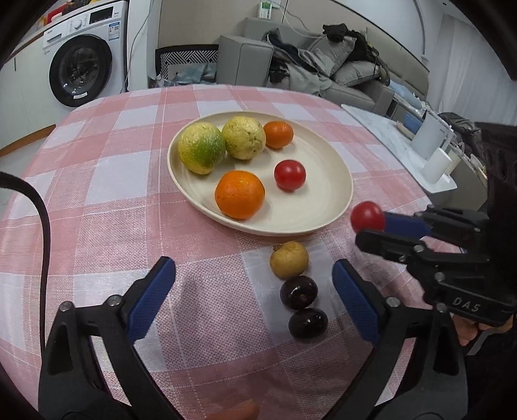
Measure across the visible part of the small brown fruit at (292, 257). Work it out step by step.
Actual size ≈ 2.8 cm
Edge pixels: (270, 267), (307, 252)
Size in the image = √((307 − 270)² + (267 − 252)²) = 40 px
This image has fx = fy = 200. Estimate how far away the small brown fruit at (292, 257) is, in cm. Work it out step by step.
Distance = focal length × actual size / size in the image = 200 × 2.8 / 40 = 14.0 cm
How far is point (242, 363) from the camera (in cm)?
9.7
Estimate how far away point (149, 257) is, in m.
0.134
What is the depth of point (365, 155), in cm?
30.5
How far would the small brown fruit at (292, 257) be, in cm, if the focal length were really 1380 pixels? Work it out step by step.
Distance = focal length × actual size / size in the image = 1380 × 2.8 / 40 = 96.6 cm
